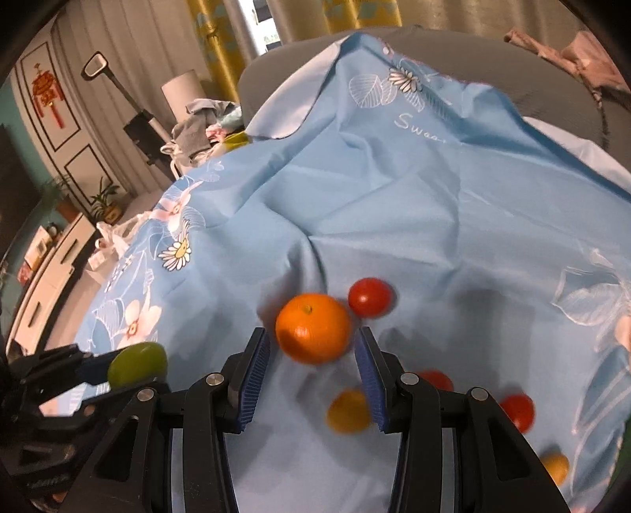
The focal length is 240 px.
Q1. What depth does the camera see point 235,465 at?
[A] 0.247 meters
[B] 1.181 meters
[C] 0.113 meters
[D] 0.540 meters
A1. C

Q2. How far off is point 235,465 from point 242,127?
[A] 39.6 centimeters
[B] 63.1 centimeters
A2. B

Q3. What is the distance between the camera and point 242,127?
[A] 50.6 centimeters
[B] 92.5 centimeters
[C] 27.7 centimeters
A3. A

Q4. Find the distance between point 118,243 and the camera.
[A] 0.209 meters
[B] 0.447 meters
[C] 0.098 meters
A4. B

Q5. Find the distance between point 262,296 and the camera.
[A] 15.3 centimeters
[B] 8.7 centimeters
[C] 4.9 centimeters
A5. A

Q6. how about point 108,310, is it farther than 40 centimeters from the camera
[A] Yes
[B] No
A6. B

